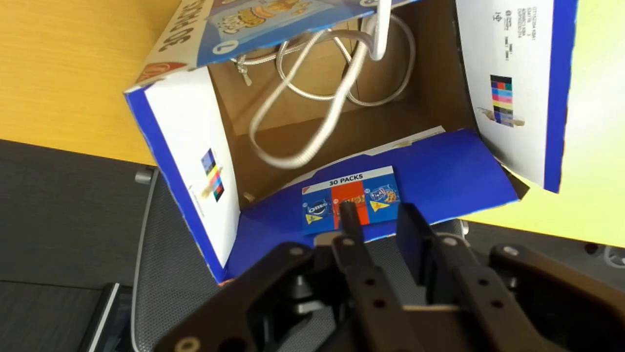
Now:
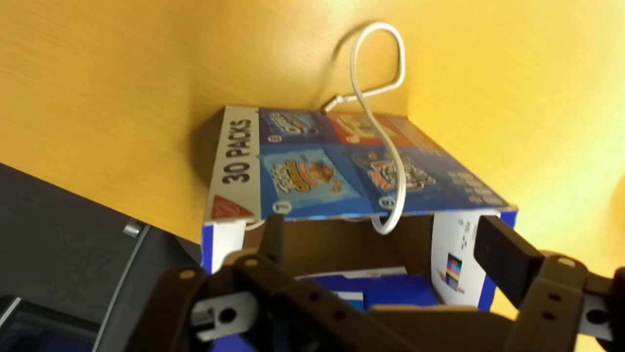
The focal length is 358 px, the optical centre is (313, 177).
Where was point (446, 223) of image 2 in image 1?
[477, 32]
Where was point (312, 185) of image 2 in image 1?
[268, 17]
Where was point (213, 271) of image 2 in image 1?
[180, 164]
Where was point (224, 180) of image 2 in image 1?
[162, 49]
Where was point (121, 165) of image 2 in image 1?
[102, 107]
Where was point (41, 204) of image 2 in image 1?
[102, 197]
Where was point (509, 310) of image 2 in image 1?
[594, 170]
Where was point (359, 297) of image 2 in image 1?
[388, 171]
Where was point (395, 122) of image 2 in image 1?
out of view
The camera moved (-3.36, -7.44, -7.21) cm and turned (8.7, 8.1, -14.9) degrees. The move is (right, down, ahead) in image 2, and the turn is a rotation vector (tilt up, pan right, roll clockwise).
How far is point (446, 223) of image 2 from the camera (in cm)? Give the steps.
Same point in image 1: (477, 32)
Lens distortion: small
With the camera's turn undone = (477, 32) rotated by (-8.7, -8.1, 14.9) degrees = (436, 133)
Parallax in y = 133 - 223 = -90 px
Pixels from centre = 133 - 177 = -44 px
Depth = (focal length * move down - pixels from centre * move ahead) / parallax = (358 * (-7.44) - (-44) * (-7.21)) / (-90) = (-2663.52 - 317.24) / (-90) = -2980.76 / (-90) = 33.1 cm
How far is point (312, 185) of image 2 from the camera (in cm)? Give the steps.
Same point in image 1: (268, 17)
Lens distortion: small
With the camera's turn undone = (268, 17) rotated by (-8.7, -8.1, 14.9) degrees = (255, 63)
Parallax in y = 63 - 185 = -122 px
Pixels from centre = 63 - 177 = -114 px
Depth = (focal length * move down - pixels from centre * move ahead) / parallax = (358 * (-7.44) - (-114) * (-7.21)) / (-122) = (-2663.52 - 821.94) / (-122) = -3485.46 / (-122) = 28.6 cm
